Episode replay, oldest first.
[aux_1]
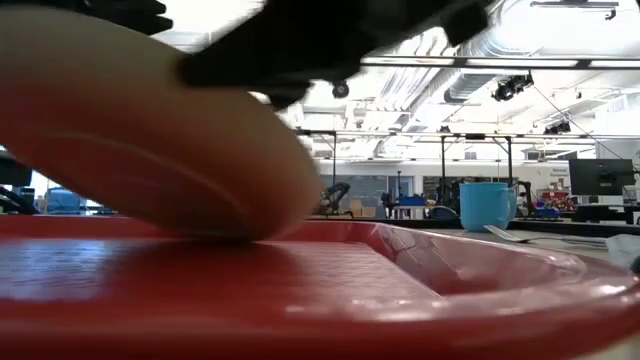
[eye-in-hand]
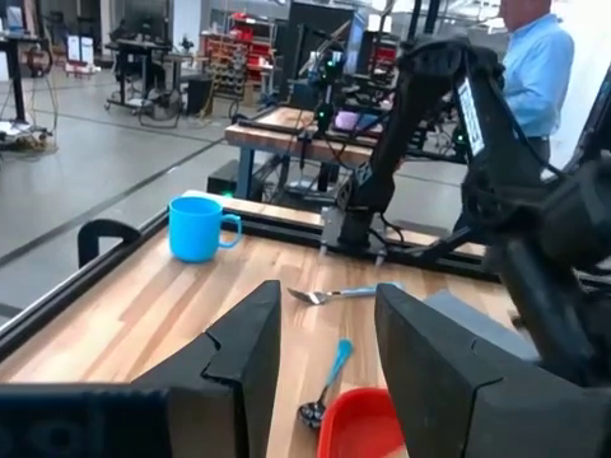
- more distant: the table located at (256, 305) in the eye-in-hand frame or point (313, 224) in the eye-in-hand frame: point (313, 224) in the eye-in-hand frame
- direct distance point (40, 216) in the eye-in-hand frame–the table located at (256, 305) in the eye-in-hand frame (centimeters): 309.0
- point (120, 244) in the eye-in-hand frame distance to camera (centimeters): 67.1
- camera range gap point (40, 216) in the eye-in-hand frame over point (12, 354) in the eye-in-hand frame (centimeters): 220.7
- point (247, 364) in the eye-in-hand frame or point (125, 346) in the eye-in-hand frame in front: point (247, 364) in the eye-in-hand frame
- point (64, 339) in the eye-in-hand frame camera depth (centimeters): 47.5
